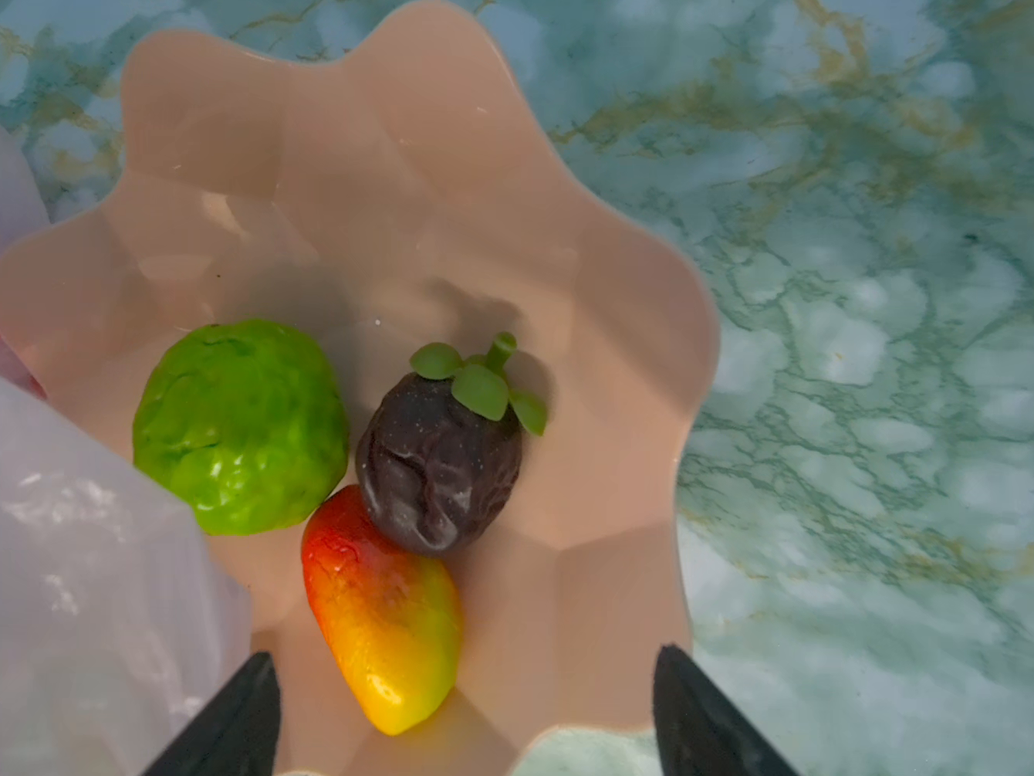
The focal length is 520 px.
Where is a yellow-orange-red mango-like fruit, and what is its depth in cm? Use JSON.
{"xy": [383, 596], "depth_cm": 17.1}
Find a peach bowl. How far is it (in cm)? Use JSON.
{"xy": [357, 200], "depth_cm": 18.4}
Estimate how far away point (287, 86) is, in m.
0.165
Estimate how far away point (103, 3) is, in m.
0.239
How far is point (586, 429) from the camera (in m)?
0.174
